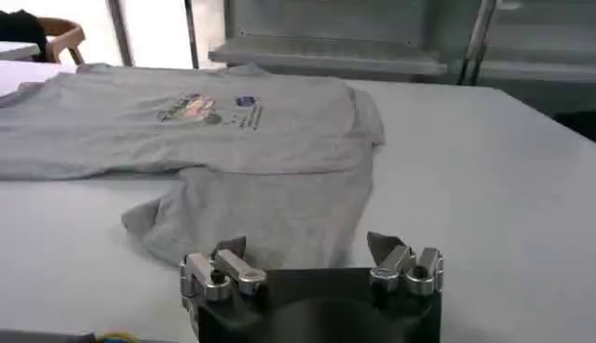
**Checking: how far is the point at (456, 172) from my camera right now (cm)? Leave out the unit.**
34.8

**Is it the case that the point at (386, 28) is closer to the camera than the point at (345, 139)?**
no

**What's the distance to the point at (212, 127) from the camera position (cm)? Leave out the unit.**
42.5

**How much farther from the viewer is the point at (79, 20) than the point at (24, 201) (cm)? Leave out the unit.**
147.9

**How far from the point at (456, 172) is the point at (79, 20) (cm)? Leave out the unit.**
221.0

